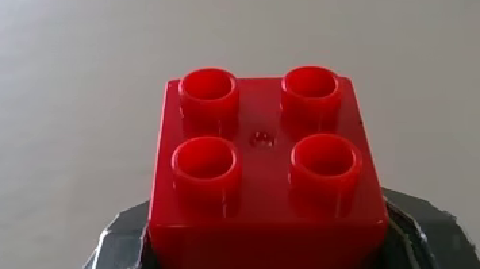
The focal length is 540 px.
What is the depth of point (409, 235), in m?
0.071
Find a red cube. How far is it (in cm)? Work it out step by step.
Position in the image: (265, 195)
Edges: (150, 211), (386, 211)
Size in the image = 386 - 150 = 236 px
Physical size ≈ 3.1 cm
Depth = focal length * physical size / size in the image = 540 * 3.1 / 236 = 7.1 cm
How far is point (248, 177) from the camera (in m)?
0.075
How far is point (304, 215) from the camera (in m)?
0.069
